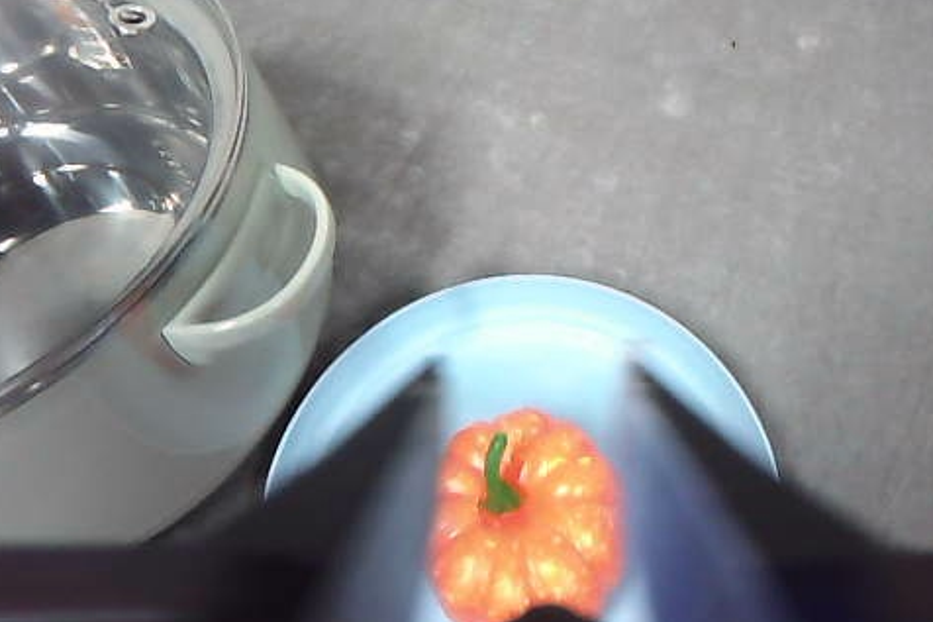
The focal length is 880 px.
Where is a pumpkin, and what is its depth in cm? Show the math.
Position in the image: (526, 524)
Edges: (526, 409), (526, 609)
Apparent size = 609 − 409 = 200 px
Real size ≈ 6.7 cm
Distance = focal length × real size / apparent size = 880 × 6.7 / 200 = 29.5 cm
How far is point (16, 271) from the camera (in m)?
0.424
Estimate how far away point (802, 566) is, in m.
0.068
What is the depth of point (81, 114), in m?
0.410
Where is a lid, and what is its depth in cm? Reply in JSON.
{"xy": [73, 152], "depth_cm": 41.9}
